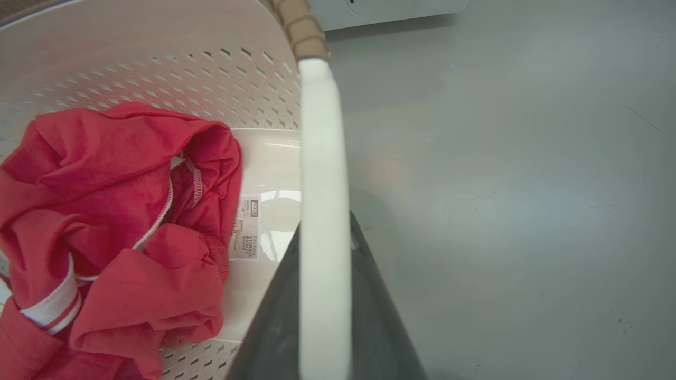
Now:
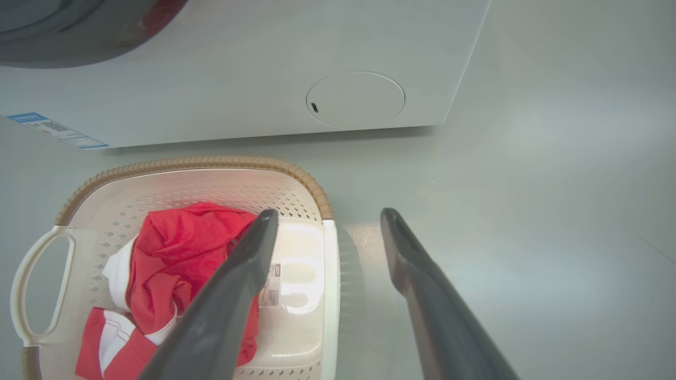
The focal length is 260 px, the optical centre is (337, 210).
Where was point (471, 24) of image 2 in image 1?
out of view
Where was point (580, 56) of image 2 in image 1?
out of view
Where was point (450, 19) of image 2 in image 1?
out of view
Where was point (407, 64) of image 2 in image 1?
out of view
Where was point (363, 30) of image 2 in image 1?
out of view
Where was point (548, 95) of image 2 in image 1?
out of view
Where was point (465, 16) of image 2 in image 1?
out of view
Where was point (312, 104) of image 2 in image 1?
out of view
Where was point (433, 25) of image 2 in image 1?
out of view
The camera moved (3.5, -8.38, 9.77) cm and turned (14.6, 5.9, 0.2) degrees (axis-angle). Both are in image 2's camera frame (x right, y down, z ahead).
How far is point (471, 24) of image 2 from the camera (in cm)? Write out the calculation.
Same point in image 1: out of view, so can't triangulate
Estimated depth ≈ 20.8 cm
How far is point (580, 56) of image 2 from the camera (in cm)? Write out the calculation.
Same point in image 1: out of view, so can't triangulate
Estimated depth ≈ 35.3 cm
